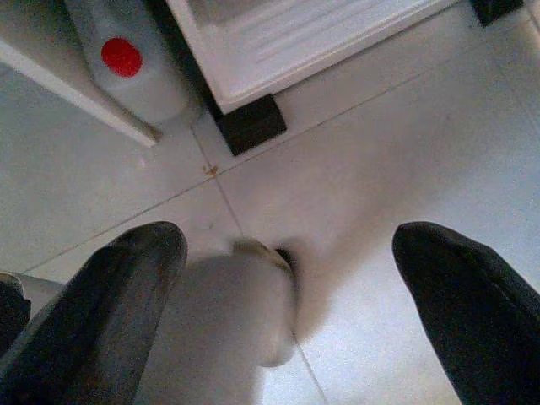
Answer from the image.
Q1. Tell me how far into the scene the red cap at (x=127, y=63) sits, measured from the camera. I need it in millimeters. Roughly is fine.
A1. 398

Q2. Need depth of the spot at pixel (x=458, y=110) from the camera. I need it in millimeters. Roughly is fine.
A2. 603

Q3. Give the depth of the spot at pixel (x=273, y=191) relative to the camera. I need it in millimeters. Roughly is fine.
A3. 613

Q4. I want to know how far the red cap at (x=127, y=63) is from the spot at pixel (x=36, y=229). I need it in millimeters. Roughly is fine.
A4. 418

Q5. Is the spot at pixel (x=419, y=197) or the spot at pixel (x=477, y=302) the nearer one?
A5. spot at pixel (x=477, y=302)

